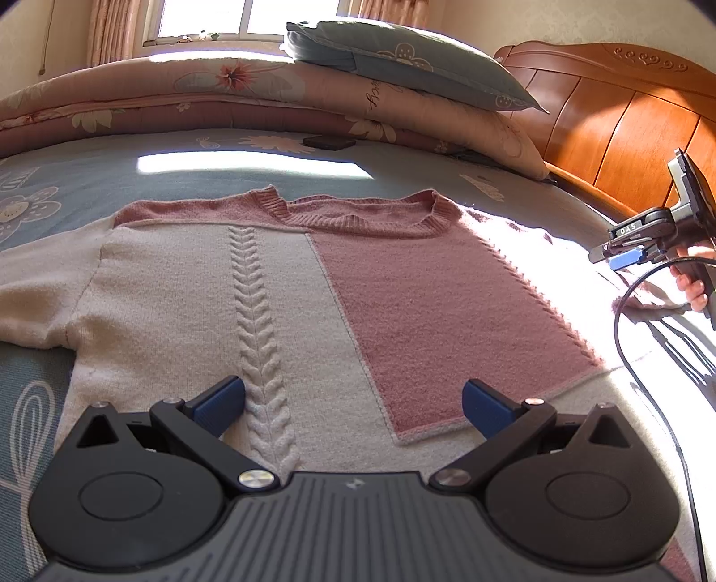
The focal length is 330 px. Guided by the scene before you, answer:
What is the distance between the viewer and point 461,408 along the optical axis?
0.507ft

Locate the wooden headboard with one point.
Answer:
(627,112)

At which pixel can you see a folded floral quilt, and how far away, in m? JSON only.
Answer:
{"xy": [201, 93], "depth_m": 0.601}

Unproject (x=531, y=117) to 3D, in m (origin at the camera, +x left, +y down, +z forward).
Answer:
(-0.687, -0.716, 1.020)

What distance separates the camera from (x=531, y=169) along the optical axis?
0.833 meters

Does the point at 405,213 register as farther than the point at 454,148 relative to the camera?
No

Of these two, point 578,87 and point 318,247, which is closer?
point 318,247

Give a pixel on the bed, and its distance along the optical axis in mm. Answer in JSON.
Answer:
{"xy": [215, 165], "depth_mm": 395}

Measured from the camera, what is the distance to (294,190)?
1.189ft

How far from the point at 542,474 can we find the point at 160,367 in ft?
0.508

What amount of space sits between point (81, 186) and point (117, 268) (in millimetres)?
270

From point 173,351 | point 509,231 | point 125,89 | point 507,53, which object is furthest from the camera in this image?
point 507,53

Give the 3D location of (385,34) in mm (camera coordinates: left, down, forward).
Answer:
(-73, -643, 609)

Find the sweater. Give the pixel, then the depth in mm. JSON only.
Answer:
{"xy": [251, 323], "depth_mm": 178}

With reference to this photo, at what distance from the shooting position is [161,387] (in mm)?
129

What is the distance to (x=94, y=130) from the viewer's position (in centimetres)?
55.0

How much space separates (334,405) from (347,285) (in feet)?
0.322

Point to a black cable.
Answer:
(616, 333)

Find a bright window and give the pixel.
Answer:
[215, 17]

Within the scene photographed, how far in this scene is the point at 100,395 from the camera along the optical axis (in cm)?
11.2

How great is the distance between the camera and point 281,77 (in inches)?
24.25

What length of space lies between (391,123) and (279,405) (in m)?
0.787

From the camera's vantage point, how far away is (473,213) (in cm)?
37.5
